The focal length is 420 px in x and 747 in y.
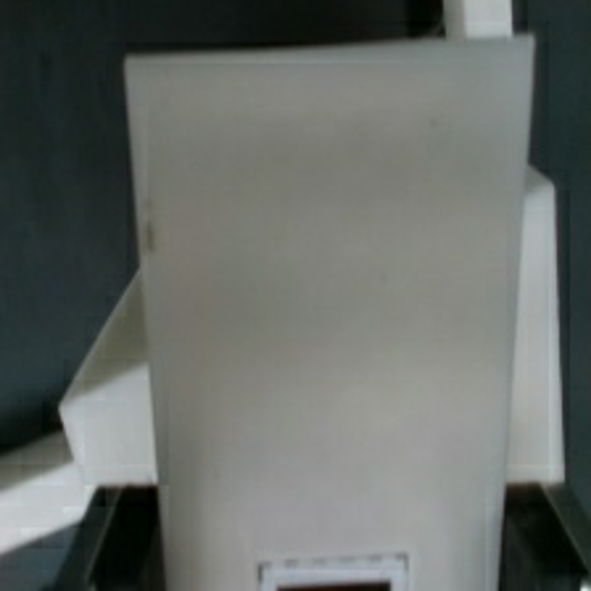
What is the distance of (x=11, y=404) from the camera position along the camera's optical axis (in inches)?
10.05

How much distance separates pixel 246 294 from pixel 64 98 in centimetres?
20.0

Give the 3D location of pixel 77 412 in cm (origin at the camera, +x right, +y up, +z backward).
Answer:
(-5.8, -1.8, -11.0)

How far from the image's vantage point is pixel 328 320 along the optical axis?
0.072 m

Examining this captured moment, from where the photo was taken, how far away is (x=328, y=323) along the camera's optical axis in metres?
0.072

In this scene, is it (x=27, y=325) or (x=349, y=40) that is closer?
(x=349, y=40)

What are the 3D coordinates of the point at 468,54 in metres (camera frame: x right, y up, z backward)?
(0.026, 0.021, -0.065)

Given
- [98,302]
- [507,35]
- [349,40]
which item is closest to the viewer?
[507,35]

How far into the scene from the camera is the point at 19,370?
0.252m

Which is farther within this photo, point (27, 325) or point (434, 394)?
point (27, 325)

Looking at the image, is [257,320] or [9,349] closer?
[257,320]

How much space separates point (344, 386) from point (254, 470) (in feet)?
0.061

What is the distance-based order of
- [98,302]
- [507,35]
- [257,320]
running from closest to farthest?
[257,320] < [507,35] < [98,302]

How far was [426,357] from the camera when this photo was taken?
7.3 centimetres

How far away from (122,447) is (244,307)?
61 millimetres

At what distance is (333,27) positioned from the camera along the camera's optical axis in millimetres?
215

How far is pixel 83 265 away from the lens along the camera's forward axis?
24.0cm

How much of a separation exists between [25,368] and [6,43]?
10.5 cm

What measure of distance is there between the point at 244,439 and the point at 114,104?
0.187m

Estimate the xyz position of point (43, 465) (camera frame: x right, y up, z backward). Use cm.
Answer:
(-14.8, -5.7, -24.2)

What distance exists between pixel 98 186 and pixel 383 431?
0.207 meters

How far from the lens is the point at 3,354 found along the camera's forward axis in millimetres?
250

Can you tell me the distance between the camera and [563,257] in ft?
0.775
